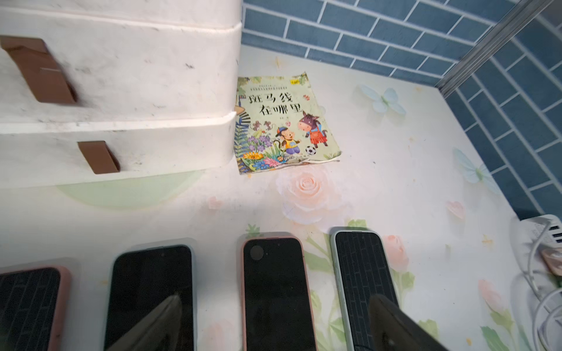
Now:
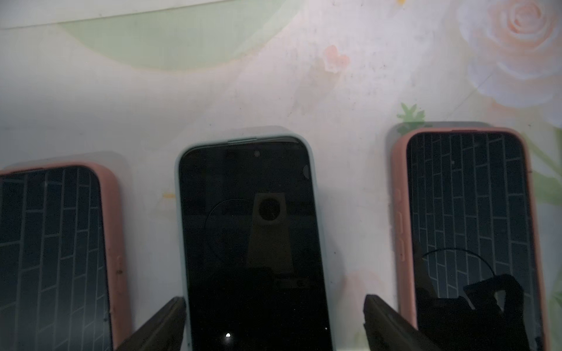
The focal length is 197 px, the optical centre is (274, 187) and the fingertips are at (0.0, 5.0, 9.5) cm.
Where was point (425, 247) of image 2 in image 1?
[252, 302]
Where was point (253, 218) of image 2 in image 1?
[154, 292]
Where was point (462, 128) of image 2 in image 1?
[272, 237]
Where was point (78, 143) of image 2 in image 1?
[50, 253]
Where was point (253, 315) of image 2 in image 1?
out of view
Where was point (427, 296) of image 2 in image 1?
[252, 334]
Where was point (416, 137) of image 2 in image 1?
[248, 242]
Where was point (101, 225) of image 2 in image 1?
[55, 304]
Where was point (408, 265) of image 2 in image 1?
[243, 313]
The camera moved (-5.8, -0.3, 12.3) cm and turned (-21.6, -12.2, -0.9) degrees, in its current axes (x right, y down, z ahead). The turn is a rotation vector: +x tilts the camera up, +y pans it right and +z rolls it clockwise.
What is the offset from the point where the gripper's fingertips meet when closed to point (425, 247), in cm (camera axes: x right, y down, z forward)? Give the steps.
Match in image 1: (252, 302)
Lens distortion: small
With the camera's turn undone = (252, 302) rotated by (21.6, 12.2, 0.9) degrees = (294, 217)
Parallax in x = 294 - 425 = -131 px
Pixels from centre = 294 - 274 = 20 px
Depth = (focal length * move right - pixels from centre * move ahead) / parallax = (197 * (-5.8) - 20 * 12.3) / (-131) = (-1142.6 - 246) / (-131) = -1388.6 / (-131) = 10.6 cm
Right of the camera ≈ 8.2 cm
Down from the camera ≈ 3.0 cm
From the fingertips = (right, down, depth) - fingertips = (8.2, 3.0, 10.6) - (0.0, 5.0, 9.5) = (8.2, -2.0, 1.1) cm
Between the fingers? no
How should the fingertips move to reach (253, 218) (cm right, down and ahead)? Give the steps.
Match in image 1: (154, 292)
Lens distortion: small
With the camera's turn undone = (154, 292) rotated by (21.6, 12.2, 0.9) degrees = (214, 203)
Parallax in x = 214 - 253 = -39 px
Pixels from centre = 214 - 274 = -60 px
Depth = (focal length * move right - pixels from centre * move ahead) / parallax = (197 * (-5.8) - (-60) * 12.3) / (-39) = (-1142.6 - (-738)) / (-39) = -404.6 / (-39) = 10.4 cm
Right of the camera = (x - centre x) * depth / focal length = (253 - 274) * 10.4 / 197 = -1.1 cm
Down from the camera = (y - centre y) * depth / focal length = (218 - 187) * 10.4 / 197 = 1.6 cm
From the fingertips = (right, down, depth) - fingertips = (-1.1, 1.6, 10.4) - (0.0, 5.0, 9.5) = (-1.1, -3.4, 0.9) cm
Between the fingers? no
